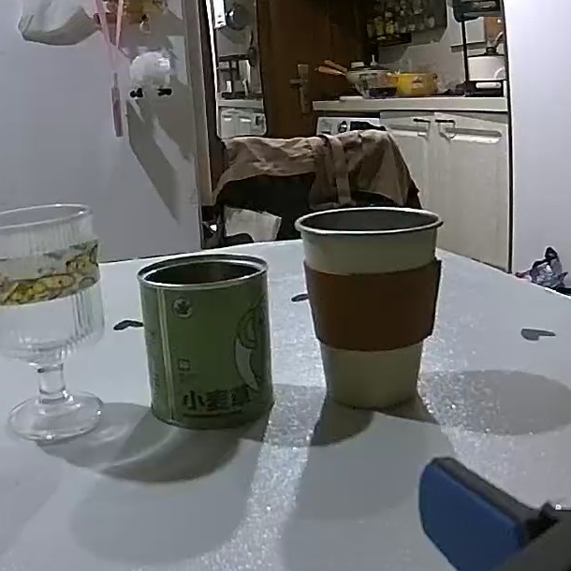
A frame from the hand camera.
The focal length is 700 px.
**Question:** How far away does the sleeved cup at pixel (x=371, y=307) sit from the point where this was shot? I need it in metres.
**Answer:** roughly 0.362 metres

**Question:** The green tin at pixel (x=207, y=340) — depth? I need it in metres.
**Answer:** roughly 0.362 metres

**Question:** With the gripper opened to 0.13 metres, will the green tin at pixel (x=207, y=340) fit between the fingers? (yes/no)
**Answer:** yes

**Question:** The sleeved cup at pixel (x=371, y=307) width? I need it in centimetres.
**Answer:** roughly 7.0 centimetres

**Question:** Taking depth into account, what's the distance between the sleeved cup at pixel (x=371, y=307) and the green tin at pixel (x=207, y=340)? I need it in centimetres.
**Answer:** roughly 8.8 centimetres

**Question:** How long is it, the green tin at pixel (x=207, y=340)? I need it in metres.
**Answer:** roughly 0.104 metres

